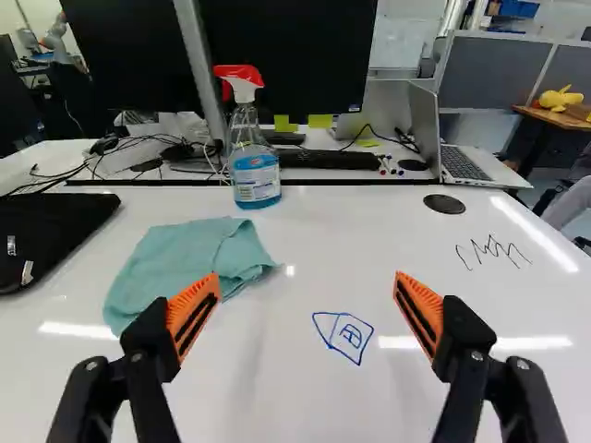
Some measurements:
To pick up the scribble @ (345, 334), how wide is it across?
About 5.2 cm
I need to know which of the keyboard @ (458, 165) and the spray bottle is farther from the camera.
The keyboard
I need the length of the scribble @ (345, 334).
About 7.3 cm
